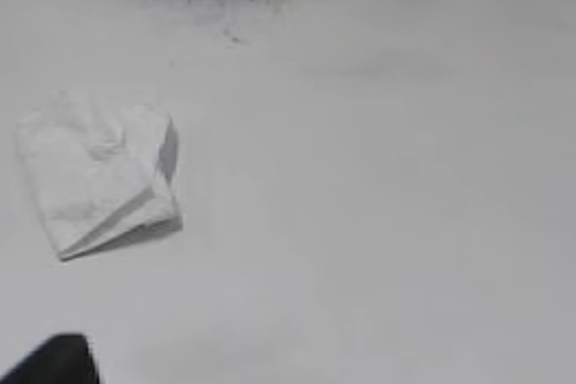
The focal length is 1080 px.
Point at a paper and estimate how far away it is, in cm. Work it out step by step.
Pixel: (93, 160)
Edge pixels: (31, 188), (167, 142)
Size in pixels = √((167 - 31)² + (188 - 142)²) = 144 px
True size ≈ 5.1 cm
Distance = focal length × true size / size in pixels = 1080 × 5.1 / 144 = 38.2 cm
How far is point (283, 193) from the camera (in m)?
0.39
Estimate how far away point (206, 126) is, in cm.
41.2
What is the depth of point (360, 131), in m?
0.41
